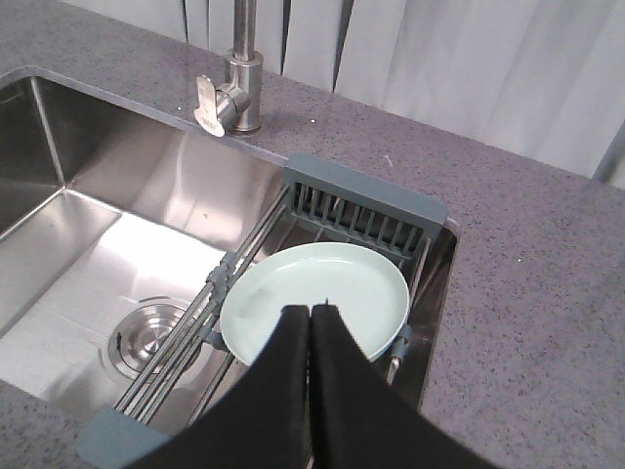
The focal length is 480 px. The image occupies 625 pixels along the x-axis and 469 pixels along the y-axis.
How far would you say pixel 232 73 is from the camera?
1.798 feet

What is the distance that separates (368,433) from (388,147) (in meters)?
0.576

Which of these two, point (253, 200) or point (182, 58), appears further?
point (182, 58)

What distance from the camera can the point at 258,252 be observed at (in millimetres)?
547

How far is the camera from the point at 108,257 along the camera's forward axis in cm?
66.6

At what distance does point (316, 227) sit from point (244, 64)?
0.676ft

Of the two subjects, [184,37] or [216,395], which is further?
[184,37]

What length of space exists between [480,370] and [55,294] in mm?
509

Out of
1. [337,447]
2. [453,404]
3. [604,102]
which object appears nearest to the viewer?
[337,447]

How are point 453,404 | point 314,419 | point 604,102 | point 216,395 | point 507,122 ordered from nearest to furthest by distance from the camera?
point 314,419 → point 453,404 → point 216,395 → point 604,102 → point 507,122

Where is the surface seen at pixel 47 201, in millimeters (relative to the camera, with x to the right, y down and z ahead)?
(-386, -25, 708)

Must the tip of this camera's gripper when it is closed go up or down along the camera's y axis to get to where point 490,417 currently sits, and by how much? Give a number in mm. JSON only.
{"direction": "down", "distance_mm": 122}

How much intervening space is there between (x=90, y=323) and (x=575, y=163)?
25.23 inches

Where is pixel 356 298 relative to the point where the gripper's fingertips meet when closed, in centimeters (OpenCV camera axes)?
(4.2, 4.9, 36.3)

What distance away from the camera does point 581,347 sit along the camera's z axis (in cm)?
43.6

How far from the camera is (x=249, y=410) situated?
0.072m

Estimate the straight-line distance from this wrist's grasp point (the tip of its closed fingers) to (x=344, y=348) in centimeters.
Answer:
2.7

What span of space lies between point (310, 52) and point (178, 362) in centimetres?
44.4

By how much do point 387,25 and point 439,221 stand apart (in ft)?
0.844

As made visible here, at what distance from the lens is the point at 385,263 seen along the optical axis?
490 mm

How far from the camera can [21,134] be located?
657mm

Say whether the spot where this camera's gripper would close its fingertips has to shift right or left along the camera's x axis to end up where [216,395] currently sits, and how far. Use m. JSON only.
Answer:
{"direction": "left", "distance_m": 0.091}

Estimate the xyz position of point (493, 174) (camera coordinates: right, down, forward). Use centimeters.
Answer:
(22.3, -5.6, 60.9)

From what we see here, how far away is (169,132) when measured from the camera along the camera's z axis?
1.997ft

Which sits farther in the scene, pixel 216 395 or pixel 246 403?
pixel 216 395

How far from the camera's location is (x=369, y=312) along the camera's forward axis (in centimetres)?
46.5

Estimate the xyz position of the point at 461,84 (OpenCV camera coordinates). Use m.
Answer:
(0.186, -0.171, 0.622)
